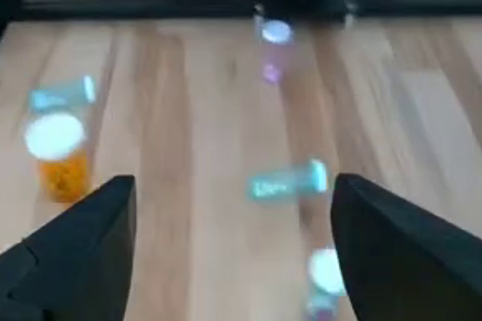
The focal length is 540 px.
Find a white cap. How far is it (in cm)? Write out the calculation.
Location: (55, 135)
Edge pixels: (25, 137), (85, 137)
Apparent size = 85 − 25 = 60 px
Real size ≈ 4.8 cm
Depth = focal length × real size ÷ apparent size = 540 × 4.8 ÷ 60 = 43.2 cm
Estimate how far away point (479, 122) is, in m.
0.515
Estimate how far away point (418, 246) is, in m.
0.073
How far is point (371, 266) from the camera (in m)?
0.087
